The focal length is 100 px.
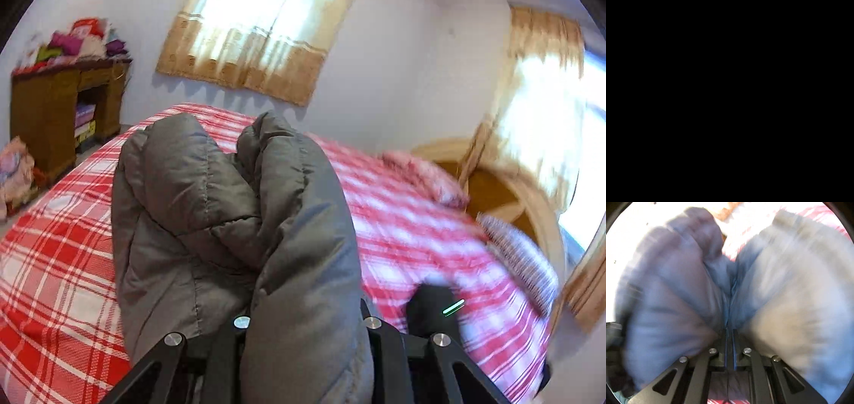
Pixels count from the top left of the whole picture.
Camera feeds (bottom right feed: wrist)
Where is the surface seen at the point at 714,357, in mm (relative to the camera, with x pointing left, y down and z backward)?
(11, 41, -70)

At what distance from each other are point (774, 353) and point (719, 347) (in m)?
0.05

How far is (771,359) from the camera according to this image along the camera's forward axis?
0.06 meters

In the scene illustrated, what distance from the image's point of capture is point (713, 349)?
0.07 m

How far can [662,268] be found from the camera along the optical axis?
2.47 inches

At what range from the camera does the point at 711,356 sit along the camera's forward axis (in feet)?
0.22

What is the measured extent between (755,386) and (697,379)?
3.5 cm

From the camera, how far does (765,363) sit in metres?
0.06

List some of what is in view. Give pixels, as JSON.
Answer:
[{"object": "jacket", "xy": [792, 295]}]

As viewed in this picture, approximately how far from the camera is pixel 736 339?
9.1 cm

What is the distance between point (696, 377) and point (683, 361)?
2.0 cm

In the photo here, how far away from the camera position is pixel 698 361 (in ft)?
0.20

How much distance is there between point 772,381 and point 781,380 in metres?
0.01

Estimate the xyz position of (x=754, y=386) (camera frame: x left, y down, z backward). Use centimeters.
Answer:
(-1.5, 4.6, -4.0)

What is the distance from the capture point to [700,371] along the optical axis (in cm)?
5.1
